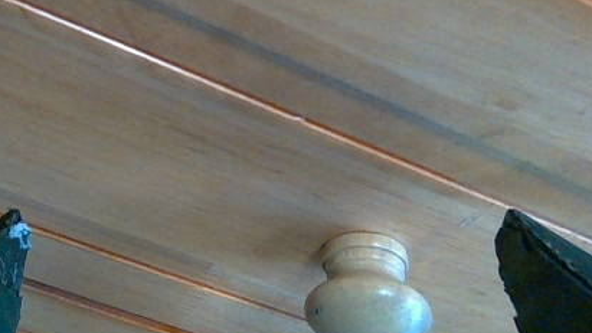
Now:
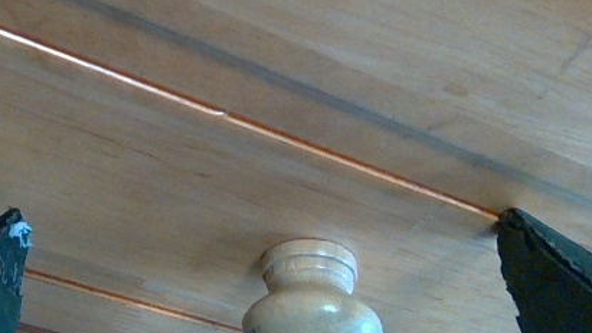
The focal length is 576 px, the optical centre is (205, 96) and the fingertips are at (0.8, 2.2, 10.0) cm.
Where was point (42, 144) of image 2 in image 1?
[139, 140]
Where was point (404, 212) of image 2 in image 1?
[454, 211]
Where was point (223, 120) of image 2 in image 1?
[300, 124]
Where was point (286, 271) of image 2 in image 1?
[345, 260]
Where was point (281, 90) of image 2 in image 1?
[353, 100]
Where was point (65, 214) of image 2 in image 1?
[150, 201]
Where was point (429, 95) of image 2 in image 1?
[482, 108]
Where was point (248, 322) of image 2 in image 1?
[311, 301]
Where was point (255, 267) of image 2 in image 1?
[315, 257]
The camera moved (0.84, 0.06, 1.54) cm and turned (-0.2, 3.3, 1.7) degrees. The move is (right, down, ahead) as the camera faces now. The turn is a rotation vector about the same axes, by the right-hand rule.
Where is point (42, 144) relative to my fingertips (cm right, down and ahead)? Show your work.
Same point in image 1: (139, 140)
Lens distortion: small
Corrected for the turn = (139, 140) rotated by (0.2, -3.3, -1.7) degrees = (106, 141)
Disparity in x = 106 - 42 = 64 px
Pixels from centre = 106 - 205 = -99 px
Depth = (focal length * move right - pixels from centre * move ahead) / disparity = (576 * 0.84 - (-99) * 1.54) / 64 = (483.84 - (-152.46)) / 64 = 636.3 / 64 = 9.9 cm
Right of the camera = (x - centre x) * depth / focal length = (42 - 205) * 9.9 / 576 = -2.8 cm
Down from the camera = (y - centre y) * depth / focal length = (144 - 96) * 9.9 / 576 = 0.8 cm
Offset = (right, down, depth) - fingertips = (-2.8, 0.8, 9.9) - (0.8, 2.2, 10.0) = (-3.6, -1.4, -0.1) cm
Would closing now pinch that exact spot? maybe
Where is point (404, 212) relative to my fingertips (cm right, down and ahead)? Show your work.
Same point in image 1: (454, 211)
Lens distortion: small, but there's too little parallax to triangulate reliably
Estimated depth ≈ 10.1 cm
Right of the camera = (x - centre x) * depth / focal length = (404 - 205) * 10.1 / 576 = 3.5 cm
Down from the camera = (y - centre y) * depth / focal length = (212 - 96) * 10.1 / 576 = 2.0 cm
Offset = (right, down, depth) - fingertips = (3.5, 2.0, 10.1) - (0.8, 2.2, 10.0) = (2.7, -0.2, 0.1) cm
Would closing now pinch that exact spot? maybe
